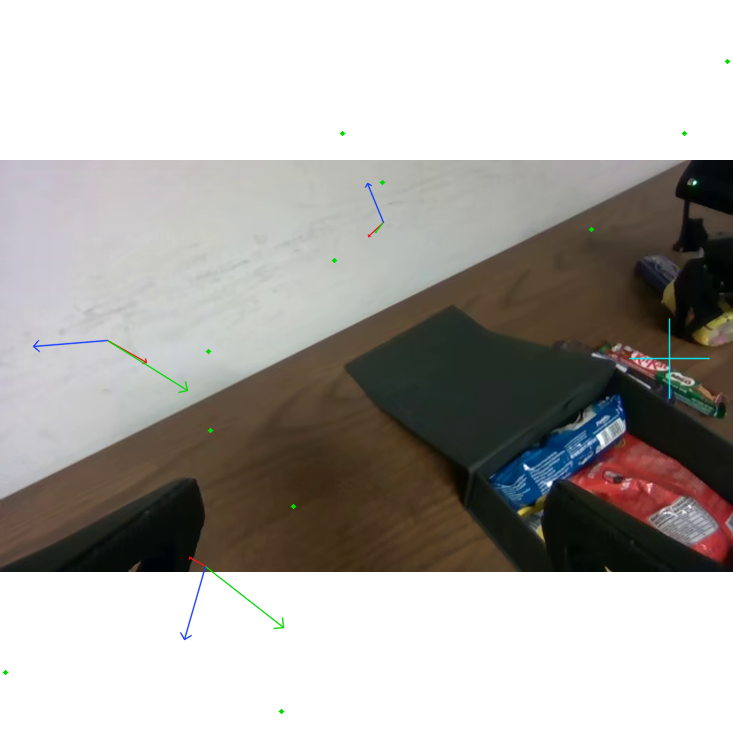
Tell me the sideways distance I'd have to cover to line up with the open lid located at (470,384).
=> right by 0.120 metres
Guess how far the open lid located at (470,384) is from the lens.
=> ~0.443 metres
